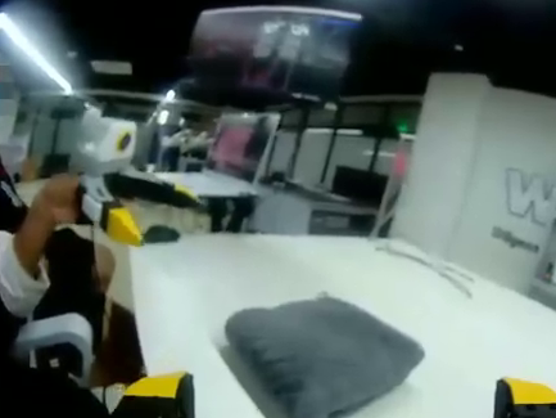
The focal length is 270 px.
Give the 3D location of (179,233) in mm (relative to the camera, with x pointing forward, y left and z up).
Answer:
(687, 262, -55)

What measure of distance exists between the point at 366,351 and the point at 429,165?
109.98 inches

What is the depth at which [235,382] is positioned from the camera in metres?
0.253

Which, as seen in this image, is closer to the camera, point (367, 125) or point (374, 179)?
point (374, 179)

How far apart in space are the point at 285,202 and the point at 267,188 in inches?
11.44

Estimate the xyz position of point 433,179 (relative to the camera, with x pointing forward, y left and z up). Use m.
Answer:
(2.492, -1.571, 0.357)

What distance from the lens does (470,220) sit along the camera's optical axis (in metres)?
2.307

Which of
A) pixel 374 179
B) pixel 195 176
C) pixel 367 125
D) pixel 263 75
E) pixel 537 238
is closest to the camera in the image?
pixel 263 75

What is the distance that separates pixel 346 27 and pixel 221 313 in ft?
2.791

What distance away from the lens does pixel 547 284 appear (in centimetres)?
125.2

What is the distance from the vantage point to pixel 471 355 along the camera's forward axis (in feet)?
1.096

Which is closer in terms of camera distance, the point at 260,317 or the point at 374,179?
the point at 260,317

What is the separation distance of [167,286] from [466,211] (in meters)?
2.856

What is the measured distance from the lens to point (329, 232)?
103.38 inches

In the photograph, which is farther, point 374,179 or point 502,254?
point 374,179

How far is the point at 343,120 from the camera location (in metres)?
4.378

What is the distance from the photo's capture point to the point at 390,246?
3.606 ft

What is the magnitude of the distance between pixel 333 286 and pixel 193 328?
33.1 cm

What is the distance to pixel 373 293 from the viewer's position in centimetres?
56.2

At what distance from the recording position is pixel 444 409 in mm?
217

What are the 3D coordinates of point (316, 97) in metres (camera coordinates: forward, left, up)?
(0.778, -0.101, 0.342)

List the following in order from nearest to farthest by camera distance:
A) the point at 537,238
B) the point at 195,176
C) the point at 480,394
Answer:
the point at 480,394, the point at 195,176, the point at 537,238

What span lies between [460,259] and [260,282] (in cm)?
266.5
